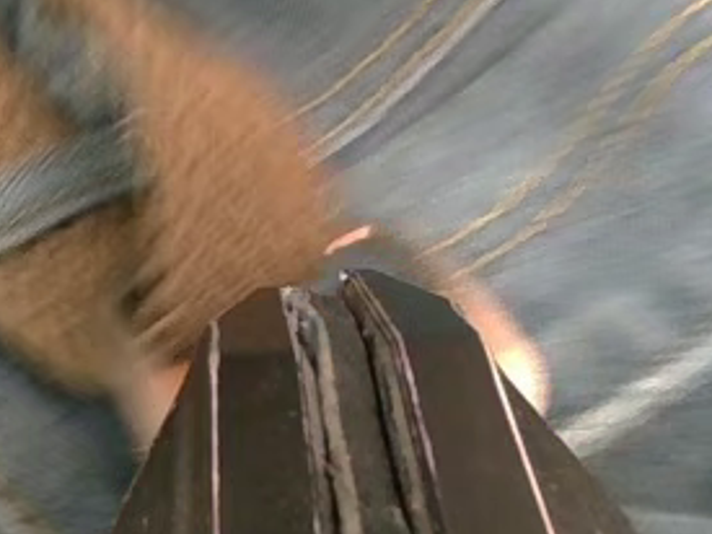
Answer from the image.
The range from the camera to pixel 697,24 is 17 cm.
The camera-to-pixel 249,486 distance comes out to 6 cm.
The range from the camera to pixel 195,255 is 11 cm.
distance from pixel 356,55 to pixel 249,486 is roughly 11 cm
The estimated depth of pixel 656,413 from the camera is 13 cm.
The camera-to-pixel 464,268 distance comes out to 14 cm.
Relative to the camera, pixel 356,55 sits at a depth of 16 cm.
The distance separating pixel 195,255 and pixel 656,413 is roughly 6 cm.
